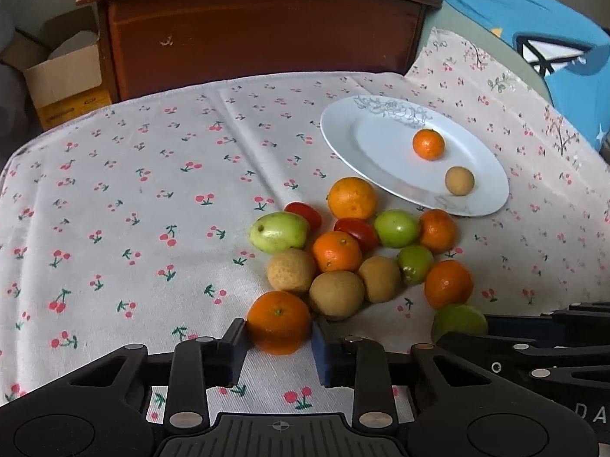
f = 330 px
**Question:** Guess how far the dull cardboard box is from the lens. [m]
**Answer:** 0.352 m

**Question:** Can you see whether the orange or the matt woven cloth is farther from the camera?
**Answer:** The matt woven cloth

**Question:** How much is the width of the orange in m?
**Answer:** 0.032 m

